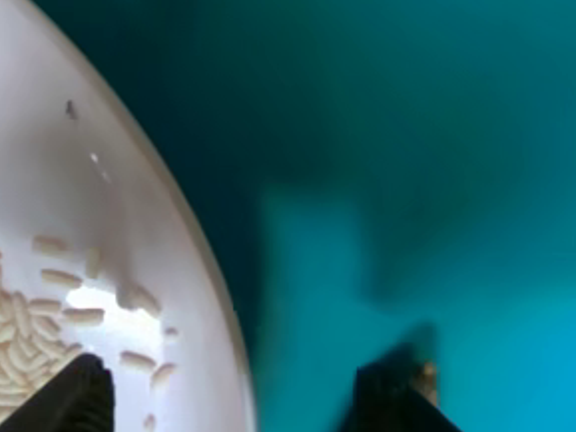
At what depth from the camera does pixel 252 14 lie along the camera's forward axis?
0.297ft

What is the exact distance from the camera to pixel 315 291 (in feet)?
0.360

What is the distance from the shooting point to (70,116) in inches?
3.52

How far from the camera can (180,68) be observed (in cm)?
9.3

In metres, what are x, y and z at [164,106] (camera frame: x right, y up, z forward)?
(-0.019, 0.016, 0.095)

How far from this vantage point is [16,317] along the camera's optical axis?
10.1 cm

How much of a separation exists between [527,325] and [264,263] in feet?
0.155

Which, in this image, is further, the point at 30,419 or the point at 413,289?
the point at 413,289

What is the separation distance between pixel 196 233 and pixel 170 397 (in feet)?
0.100

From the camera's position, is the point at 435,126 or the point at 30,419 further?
the point at 435,126

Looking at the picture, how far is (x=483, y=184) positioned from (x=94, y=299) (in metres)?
0.063

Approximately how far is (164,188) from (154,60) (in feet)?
0.061

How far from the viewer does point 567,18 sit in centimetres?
9.5

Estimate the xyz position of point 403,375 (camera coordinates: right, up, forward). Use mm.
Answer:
(20, -28, 117)

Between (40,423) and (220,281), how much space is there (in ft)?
0.122

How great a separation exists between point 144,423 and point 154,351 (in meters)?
0.014

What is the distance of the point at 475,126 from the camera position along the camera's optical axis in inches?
3.93

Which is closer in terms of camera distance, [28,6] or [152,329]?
[28,6]

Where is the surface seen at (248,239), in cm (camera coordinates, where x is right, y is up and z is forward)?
(-0.7, -0.4, 10.5)

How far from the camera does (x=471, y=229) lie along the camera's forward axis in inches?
4.22

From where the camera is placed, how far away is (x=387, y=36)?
93 millimetres
